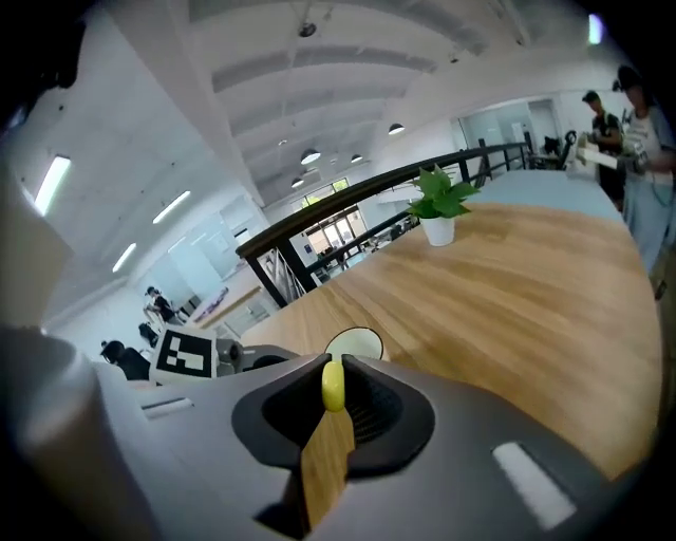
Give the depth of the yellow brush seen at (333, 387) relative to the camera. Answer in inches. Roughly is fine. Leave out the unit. 3
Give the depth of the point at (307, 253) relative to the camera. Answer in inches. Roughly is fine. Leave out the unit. 280
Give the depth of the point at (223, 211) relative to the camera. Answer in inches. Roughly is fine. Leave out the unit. 166
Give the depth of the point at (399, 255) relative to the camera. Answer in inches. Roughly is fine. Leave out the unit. 21
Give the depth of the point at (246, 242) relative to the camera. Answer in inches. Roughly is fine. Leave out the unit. 23
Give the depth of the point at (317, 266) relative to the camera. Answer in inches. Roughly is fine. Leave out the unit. 29
